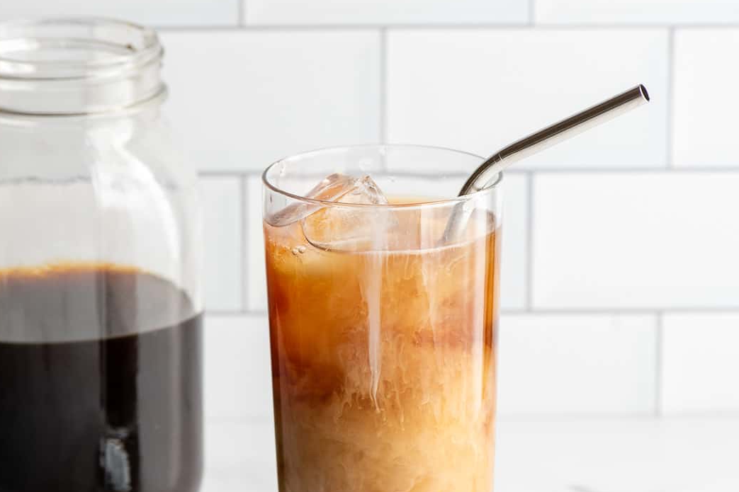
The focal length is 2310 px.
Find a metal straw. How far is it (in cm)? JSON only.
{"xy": [545, 141], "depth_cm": 73.2}
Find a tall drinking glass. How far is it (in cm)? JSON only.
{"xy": [382, 416], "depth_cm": 74.4}
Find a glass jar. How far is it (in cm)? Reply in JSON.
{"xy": [61, 301], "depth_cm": 84.9}
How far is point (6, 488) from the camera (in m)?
0.849
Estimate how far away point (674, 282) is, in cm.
102.7
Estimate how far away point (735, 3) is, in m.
0.996
